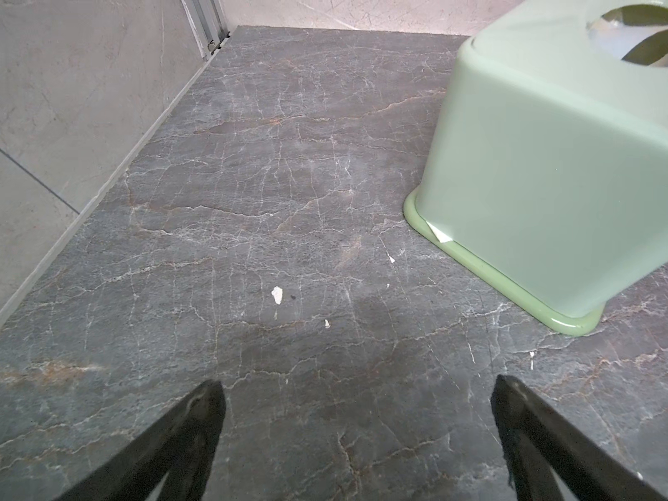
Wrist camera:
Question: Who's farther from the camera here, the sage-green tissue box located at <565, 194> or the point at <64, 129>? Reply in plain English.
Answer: Of the sage-green tissue box located at <565, 194> and the point at <64, 129>, the camera is farther from the point at <64, 129>.

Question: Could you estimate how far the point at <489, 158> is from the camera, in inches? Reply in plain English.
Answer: The point at <489, 158> is at a depth of 4.6 in.

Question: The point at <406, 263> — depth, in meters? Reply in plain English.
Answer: In this image, the depth of the point at <406, 263> is roughly 0.169 m.

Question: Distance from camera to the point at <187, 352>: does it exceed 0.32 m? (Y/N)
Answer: N

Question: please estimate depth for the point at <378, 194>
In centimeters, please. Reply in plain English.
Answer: The point at <378, 194> sits 19.8 cm from the camera.

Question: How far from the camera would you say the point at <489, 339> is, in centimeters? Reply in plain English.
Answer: Seen from the camera, the point at <489, 339> lies at a depth of 14.2 cm.

